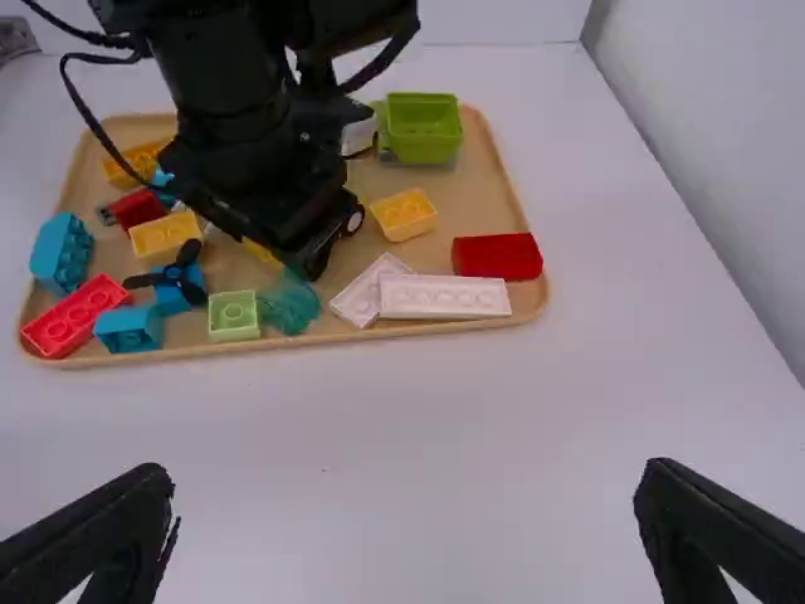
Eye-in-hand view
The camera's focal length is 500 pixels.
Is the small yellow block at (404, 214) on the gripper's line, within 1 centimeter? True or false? False
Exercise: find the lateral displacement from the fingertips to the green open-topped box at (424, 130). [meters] Right: 0.016 meters
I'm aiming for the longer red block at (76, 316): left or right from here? Left
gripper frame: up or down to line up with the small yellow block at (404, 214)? Down
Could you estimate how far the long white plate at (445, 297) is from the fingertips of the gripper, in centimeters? Approx. 27.0 centimeters
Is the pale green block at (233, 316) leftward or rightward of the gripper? Left
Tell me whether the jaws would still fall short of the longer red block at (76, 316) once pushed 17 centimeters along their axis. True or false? True
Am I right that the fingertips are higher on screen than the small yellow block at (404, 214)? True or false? False
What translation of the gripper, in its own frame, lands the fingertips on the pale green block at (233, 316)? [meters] Left: 0.119 meters, down: 0.080 meters and forward: 0.231 meters
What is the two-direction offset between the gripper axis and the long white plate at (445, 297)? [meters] Right: 0.028 meters and down: 0.078 meters
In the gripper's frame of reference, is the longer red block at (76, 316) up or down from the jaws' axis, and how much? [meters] Down: 0.081 meters
